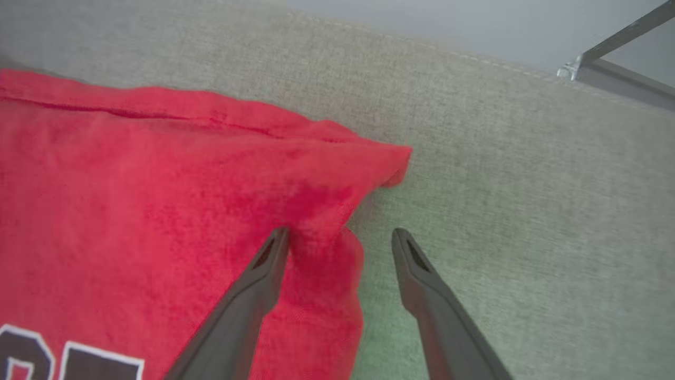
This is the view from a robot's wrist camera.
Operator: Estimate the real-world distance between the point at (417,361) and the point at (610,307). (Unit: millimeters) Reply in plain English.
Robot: I'd say 114 millimeters.
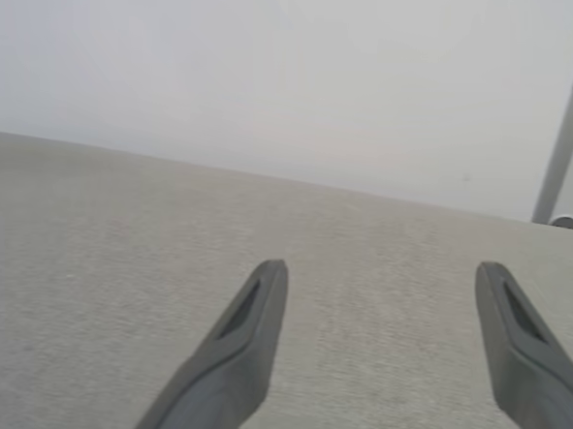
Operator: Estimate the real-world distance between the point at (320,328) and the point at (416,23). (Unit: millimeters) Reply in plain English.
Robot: I'd say 401 millimeters.
